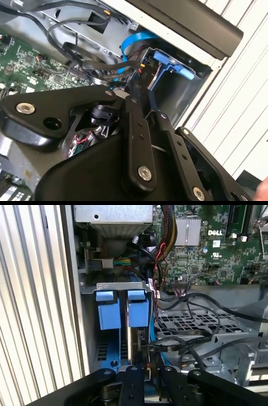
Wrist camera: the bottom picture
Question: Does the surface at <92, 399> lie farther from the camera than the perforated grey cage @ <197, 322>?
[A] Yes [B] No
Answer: [B] No

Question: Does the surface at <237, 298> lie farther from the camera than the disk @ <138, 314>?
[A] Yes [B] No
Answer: [A] Yes

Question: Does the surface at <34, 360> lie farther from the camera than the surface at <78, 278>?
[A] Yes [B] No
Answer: [A] Yes

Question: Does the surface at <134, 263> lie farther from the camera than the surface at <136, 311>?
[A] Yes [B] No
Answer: [A] Yes

